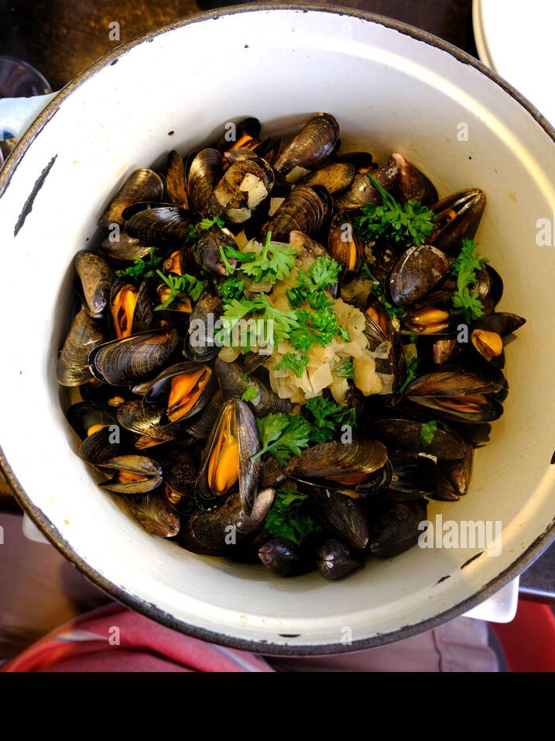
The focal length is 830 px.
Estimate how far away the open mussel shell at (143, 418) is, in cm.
37.2
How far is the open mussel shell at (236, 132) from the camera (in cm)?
41.2
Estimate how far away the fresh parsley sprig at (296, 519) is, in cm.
38.5
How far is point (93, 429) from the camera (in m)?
0.382
